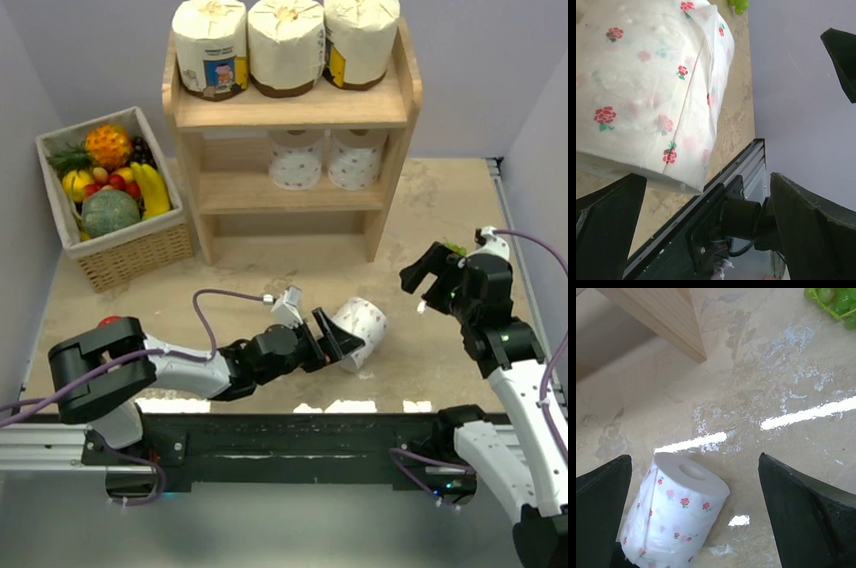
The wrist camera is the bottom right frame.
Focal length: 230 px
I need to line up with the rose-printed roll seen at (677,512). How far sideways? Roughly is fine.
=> Left by 2 cm.
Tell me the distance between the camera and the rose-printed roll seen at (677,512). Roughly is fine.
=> Around 25 cm.
